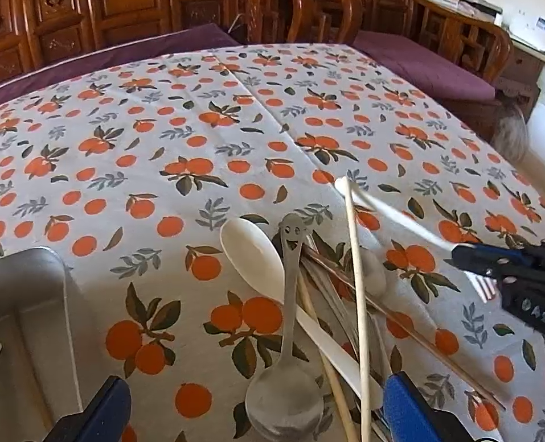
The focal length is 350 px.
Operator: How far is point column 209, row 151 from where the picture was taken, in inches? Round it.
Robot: About 13 in from the camera.
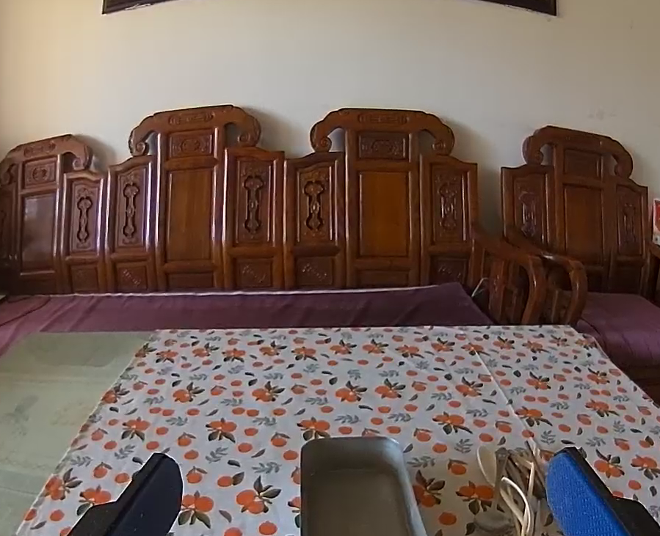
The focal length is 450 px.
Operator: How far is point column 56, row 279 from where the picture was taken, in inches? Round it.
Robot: About 64 in from the camera.
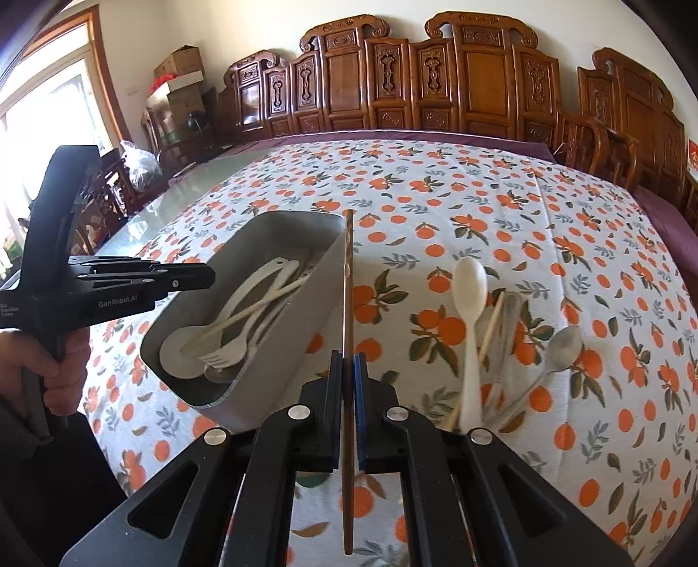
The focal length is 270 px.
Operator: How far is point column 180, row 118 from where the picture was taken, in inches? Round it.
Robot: About 53 in from the camera.
